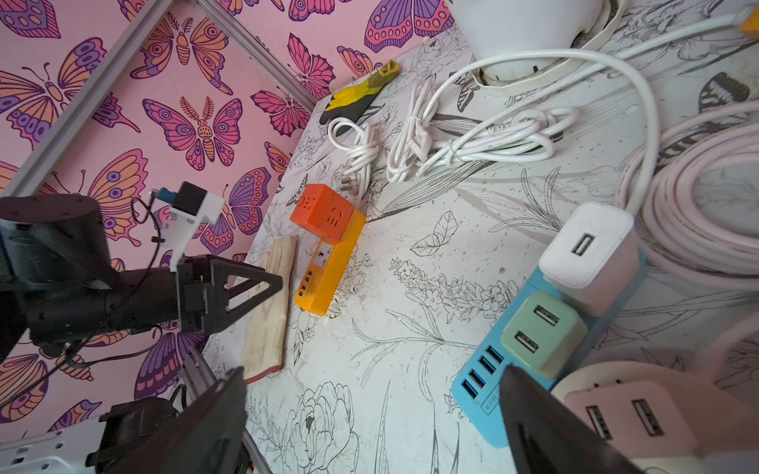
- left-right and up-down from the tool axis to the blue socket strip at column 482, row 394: Right 8 cm, down 10 cm
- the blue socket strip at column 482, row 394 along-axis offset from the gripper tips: 6 cm
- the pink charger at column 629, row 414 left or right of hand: Right
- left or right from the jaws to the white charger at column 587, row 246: Right
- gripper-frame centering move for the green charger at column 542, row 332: Right 9 cm, down 3 cm
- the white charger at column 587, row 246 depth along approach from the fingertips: 6 cm
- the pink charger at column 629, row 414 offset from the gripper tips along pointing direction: 1 cm
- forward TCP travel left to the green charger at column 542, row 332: 5 cm
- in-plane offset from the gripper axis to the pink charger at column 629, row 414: Right 11 cm, down 3 cm
